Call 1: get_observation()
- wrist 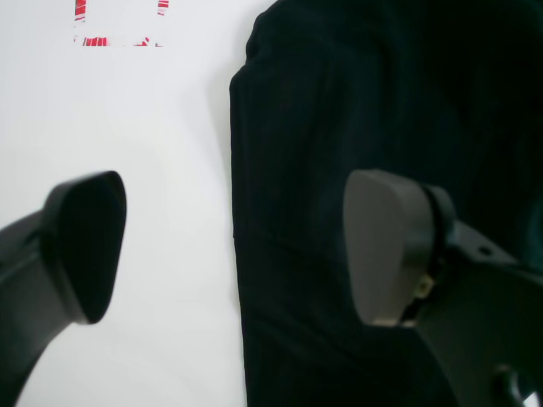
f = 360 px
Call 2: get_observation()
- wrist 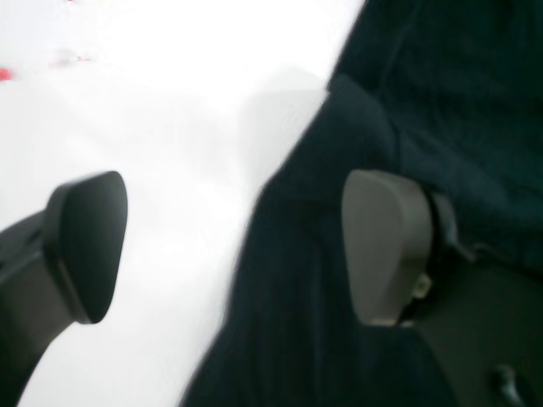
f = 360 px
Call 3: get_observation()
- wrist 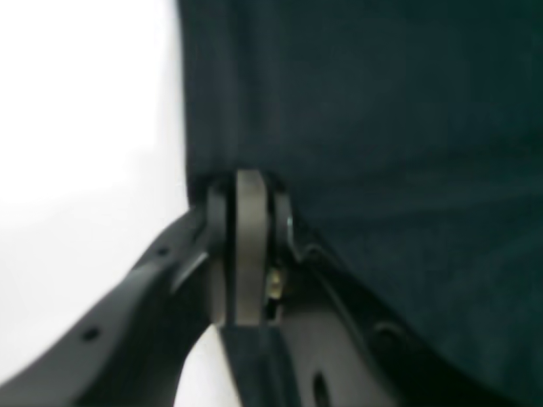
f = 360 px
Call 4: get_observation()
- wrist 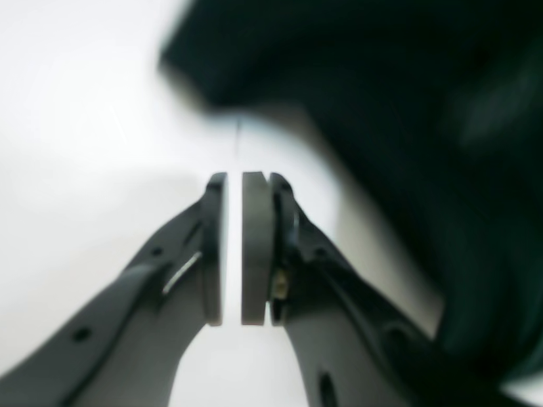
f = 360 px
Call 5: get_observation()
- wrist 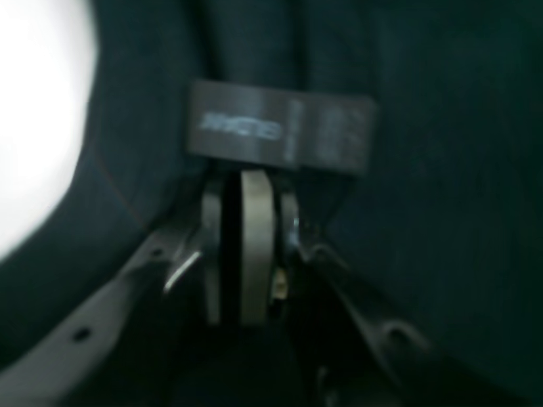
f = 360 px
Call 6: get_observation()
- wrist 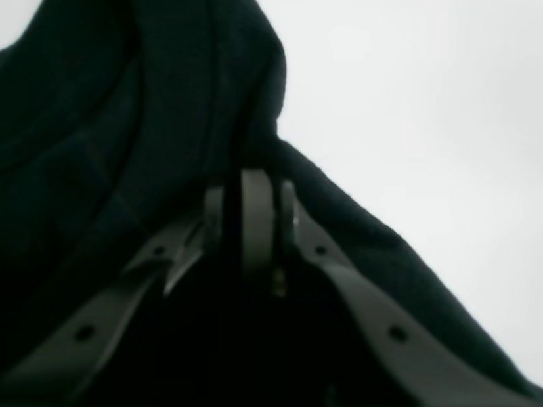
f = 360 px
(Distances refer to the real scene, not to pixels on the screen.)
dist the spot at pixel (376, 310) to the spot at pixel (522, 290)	9.5 centimetres
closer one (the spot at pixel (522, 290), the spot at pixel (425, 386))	the spot at pixel (425, 386)
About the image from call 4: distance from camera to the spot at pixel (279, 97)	15.1 centimetres
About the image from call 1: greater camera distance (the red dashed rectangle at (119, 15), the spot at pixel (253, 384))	the red dashed rectangle at (119, 15)
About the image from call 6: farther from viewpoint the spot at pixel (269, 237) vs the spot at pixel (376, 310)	the spot at pixel (269, 237)
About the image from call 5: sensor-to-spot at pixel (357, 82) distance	12.3 centimetres
